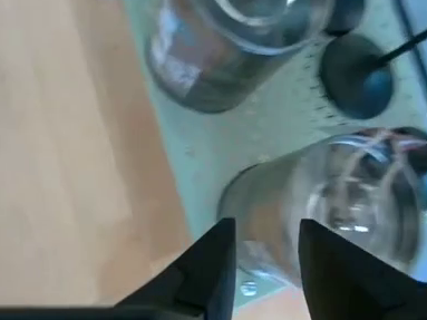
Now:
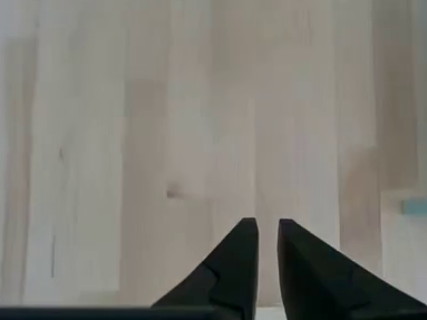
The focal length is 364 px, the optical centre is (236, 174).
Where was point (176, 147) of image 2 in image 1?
out of view
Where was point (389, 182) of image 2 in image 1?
[157, 248]
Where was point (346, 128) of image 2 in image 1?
[86, 203]
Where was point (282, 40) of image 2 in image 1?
out of view
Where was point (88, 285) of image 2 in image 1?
out of view
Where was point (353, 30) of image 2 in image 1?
[64, 79]
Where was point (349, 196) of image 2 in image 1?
[112, 284]
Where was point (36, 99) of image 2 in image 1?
out of view
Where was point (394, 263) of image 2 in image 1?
out of view
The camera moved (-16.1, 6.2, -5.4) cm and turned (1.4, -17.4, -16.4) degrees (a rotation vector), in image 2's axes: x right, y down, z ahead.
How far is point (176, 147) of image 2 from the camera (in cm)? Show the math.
Match in image 1: out of view, so can't triangulate
Depth ≈ 39.1 cm
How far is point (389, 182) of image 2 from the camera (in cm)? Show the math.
Match in image 1: (157, 248)
Lens distortion: small
With the camera's turn undone = (157, 248) rotated by (-1.4, 17.4, 16.4) degrees = (249, 246)
Shift in x = 249 - 389 = -140 px
Pixels from centre = 249 - 236 = 13 px
Depth = (focal length · move right - pixels from centre · move ahead) / shift = (364 · (-16.1) - 13 · (-5.4)) / (-140) = (-5860.4 - (-70.2)) / (-140) = -5790.2 / (-140) = 41.4 cm
